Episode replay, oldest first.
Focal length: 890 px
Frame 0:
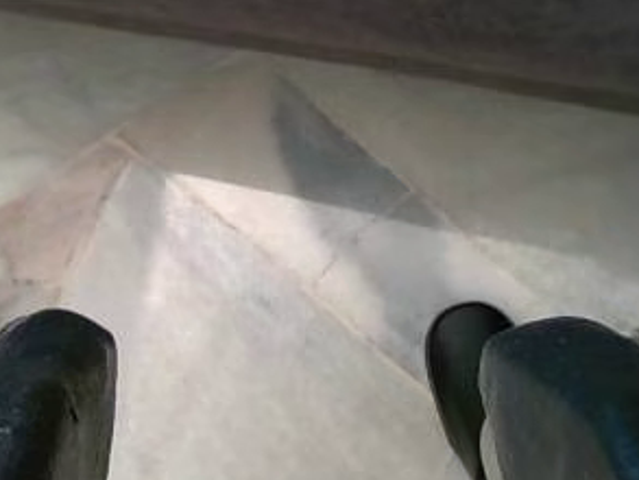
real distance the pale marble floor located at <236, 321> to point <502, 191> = 8.6 inches
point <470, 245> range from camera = 25.8 inches
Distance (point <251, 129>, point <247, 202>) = 2.2 inches
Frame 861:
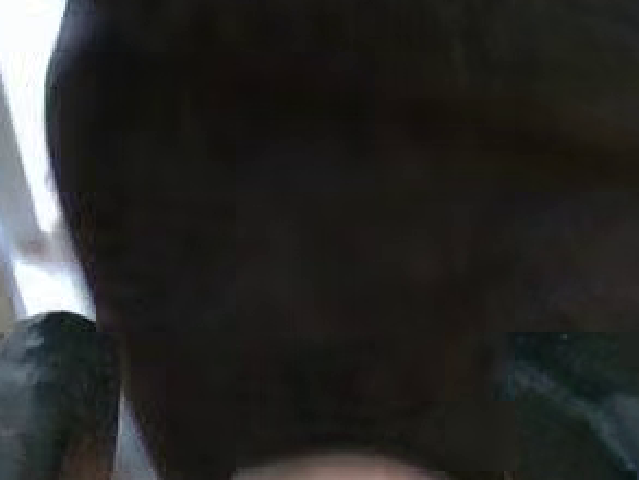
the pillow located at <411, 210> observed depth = 11.4 inches
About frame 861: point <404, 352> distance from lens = 13.1 inches
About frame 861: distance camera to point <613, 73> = 8.4 inches
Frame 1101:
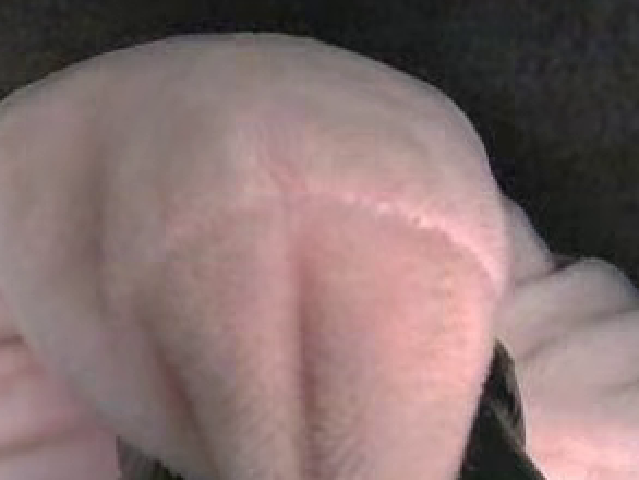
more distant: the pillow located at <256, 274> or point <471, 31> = point <471, 31>
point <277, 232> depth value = 2.3 inches
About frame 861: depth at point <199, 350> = 13.0 inches
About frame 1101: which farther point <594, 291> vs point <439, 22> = point <594, 291>
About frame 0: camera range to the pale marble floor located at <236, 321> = 26.3 inches
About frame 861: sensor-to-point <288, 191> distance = 10.7 inches
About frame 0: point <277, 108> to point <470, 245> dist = 7.0 inches
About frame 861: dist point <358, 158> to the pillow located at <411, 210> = 1.3 inches
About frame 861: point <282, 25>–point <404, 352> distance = 6.3 inches
